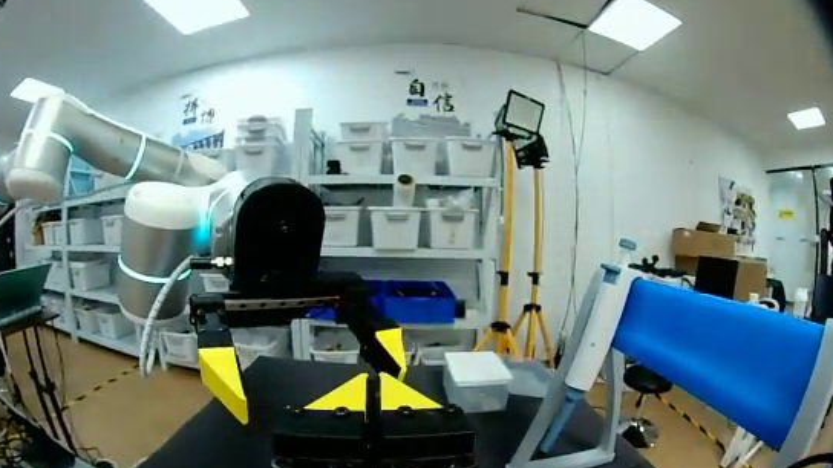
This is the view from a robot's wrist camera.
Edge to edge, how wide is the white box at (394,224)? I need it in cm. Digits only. 25.8
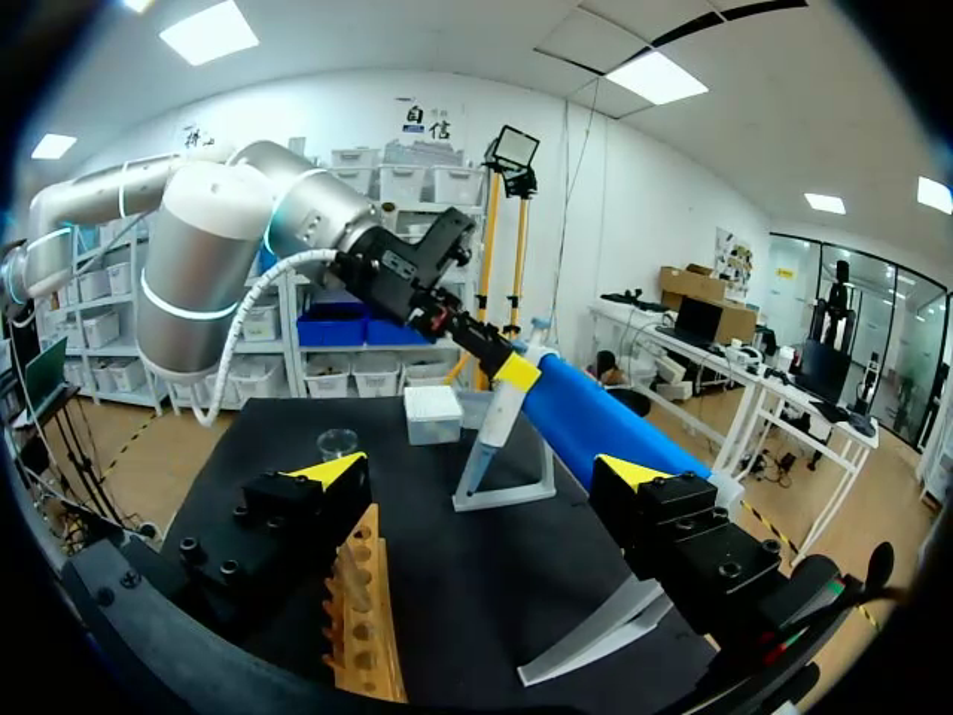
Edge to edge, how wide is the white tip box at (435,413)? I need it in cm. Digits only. 10.4
